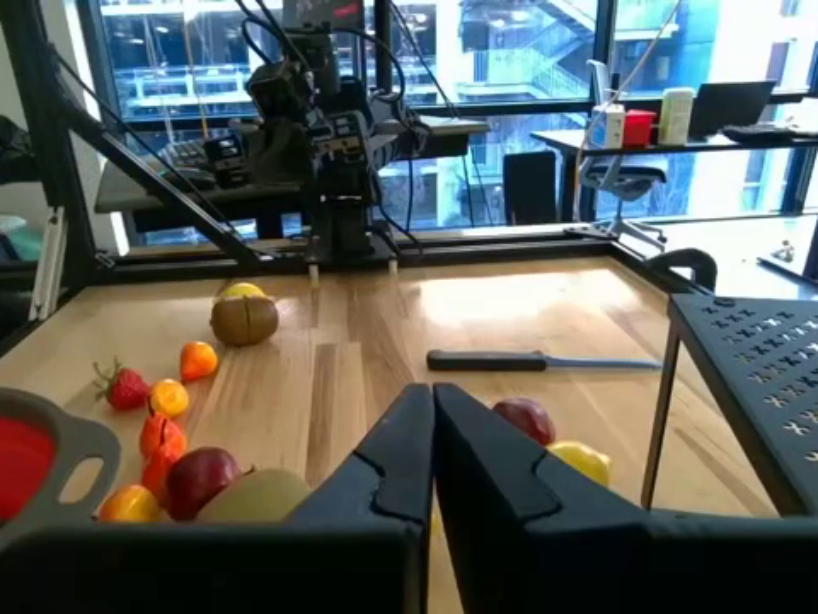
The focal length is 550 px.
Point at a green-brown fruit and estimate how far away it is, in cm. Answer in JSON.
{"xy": [244, 323], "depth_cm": 54.1}
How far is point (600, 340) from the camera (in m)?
0.54
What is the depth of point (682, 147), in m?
2.28
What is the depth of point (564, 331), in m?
0.56
